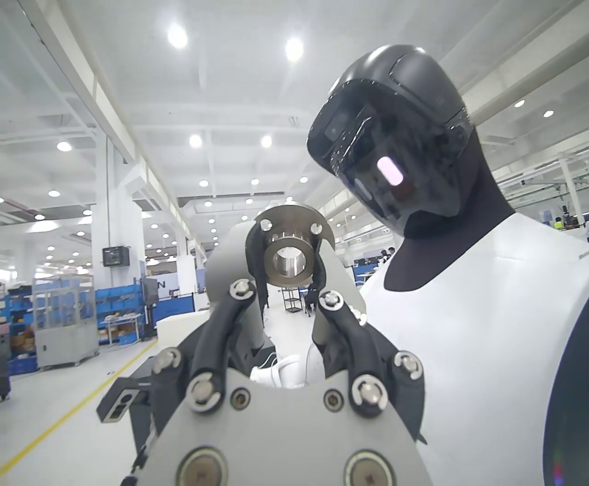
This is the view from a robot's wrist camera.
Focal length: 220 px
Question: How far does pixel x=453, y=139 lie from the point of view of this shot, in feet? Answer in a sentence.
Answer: It's 0.7 ft away.

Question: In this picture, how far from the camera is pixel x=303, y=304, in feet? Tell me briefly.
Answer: Roughly 21.7 ft from the viewpoint.

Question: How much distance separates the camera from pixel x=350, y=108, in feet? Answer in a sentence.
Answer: The depth is 0.8 ft.

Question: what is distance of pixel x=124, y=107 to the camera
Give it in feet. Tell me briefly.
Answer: Depth: 14.9 ft.

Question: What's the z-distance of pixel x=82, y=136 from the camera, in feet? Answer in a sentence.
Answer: I'd say 15.5 ft.

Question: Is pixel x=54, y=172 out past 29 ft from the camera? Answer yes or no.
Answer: No.

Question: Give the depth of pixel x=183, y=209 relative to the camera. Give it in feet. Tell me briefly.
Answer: Roughly 26.5 ft from the viewpoint.

